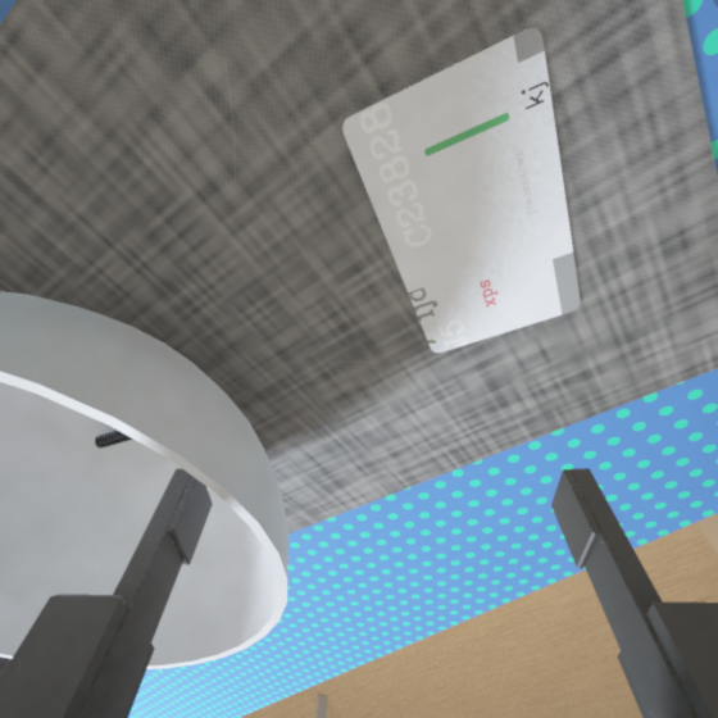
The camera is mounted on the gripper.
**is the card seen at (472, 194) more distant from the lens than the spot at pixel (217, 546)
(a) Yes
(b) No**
b

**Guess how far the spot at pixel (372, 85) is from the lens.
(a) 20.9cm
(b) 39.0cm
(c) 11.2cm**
c

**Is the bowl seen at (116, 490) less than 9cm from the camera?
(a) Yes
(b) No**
b

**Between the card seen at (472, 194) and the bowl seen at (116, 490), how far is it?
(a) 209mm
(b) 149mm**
a

